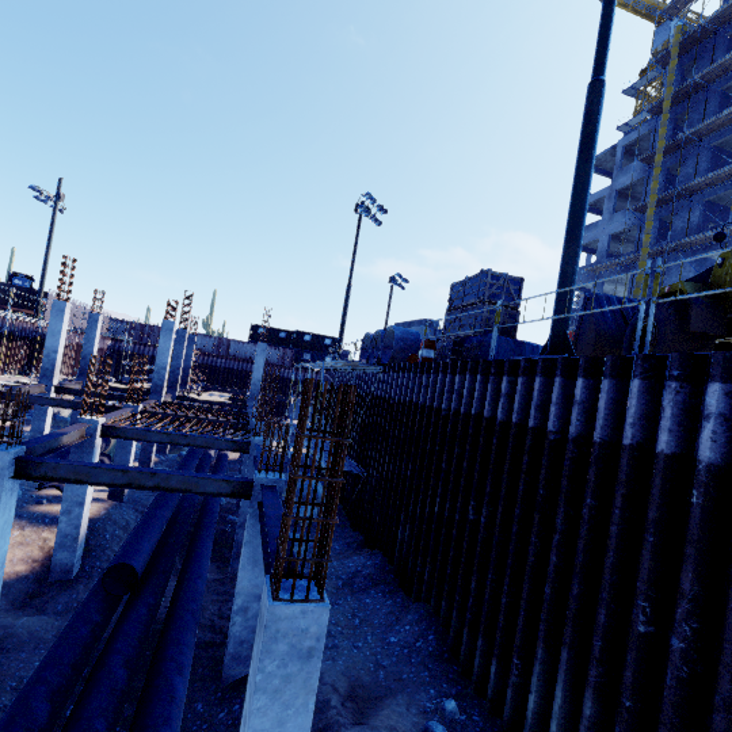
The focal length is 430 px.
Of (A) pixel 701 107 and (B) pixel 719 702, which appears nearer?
(B) pixel 719 702

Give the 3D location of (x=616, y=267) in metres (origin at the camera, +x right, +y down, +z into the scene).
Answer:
(21.08, -8.21, 37.45)

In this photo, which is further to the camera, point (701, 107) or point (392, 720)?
point (701, 107)

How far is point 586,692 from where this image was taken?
5.70m

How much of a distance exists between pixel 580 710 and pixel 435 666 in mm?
3330

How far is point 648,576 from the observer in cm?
521

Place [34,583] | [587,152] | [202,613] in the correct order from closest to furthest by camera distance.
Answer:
[587,152] → [202,613] → [34,583]

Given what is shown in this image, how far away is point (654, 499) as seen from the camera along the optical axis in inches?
209

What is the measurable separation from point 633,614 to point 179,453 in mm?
28413

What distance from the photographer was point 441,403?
11.5 meters

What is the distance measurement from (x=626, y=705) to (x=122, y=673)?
715cm

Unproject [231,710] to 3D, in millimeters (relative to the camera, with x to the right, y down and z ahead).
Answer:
(-2578, 6599, 8022)

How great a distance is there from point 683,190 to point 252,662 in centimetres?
3928

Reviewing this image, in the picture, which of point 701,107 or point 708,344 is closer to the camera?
point 708,344

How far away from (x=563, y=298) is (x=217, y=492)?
802 centimetres

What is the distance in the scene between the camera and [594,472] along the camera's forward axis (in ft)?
20.5

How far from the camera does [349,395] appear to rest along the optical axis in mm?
4474

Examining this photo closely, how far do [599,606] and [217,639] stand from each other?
8.61 m

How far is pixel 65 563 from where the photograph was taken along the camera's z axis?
40.0 ft

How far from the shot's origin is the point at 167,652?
7165 millimetres

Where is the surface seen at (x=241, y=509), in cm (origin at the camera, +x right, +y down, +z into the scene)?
(-394, 456, 1354)

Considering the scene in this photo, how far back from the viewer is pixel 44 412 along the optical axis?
2064cm

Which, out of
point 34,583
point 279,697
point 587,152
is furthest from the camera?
point 34,583
